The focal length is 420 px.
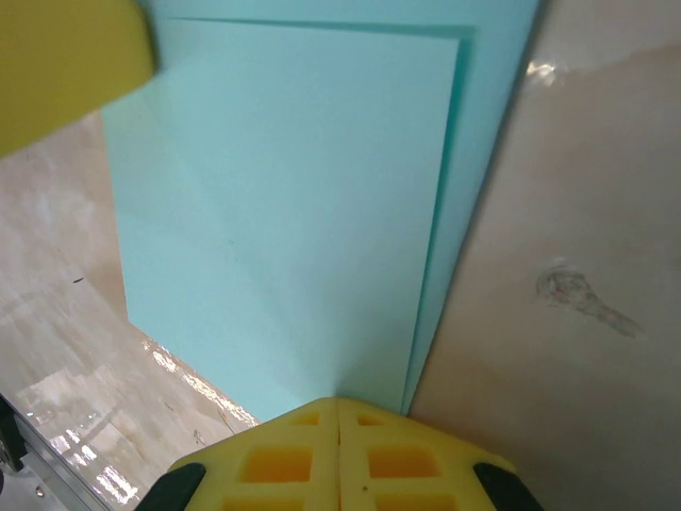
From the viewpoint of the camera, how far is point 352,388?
8.7 cm

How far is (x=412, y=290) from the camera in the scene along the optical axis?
7.1cm

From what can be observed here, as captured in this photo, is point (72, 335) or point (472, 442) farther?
point (72, 335)

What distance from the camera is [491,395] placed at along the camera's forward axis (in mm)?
70

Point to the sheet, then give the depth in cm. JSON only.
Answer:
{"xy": [299, 213], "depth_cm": 7.8}

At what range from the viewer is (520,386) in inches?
2.61

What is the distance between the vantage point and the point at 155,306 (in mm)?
121

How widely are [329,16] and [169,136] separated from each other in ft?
0.155

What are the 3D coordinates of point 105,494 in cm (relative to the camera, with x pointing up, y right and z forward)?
(-13.0, -13.0, 22.9)

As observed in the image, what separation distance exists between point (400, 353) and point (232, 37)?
64 mm

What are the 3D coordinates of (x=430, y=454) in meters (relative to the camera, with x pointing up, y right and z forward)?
(-0.032, 0.015, 0.068)

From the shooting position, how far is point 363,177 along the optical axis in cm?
6.8

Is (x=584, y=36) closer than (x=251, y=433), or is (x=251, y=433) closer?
(x=584, y=36)

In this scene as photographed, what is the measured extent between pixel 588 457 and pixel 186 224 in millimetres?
91

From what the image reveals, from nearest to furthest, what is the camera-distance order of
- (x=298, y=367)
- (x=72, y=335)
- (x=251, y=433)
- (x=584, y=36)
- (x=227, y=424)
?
(x=584, y=36), (x=251, y=433), (x=298, y=367), (x=227, y=424), (x=72, y=335)

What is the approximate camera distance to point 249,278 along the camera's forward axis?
9.3 centimetres

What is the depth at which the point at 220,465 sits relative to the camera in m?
0.063

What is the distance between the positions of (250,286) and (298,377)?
23 mm
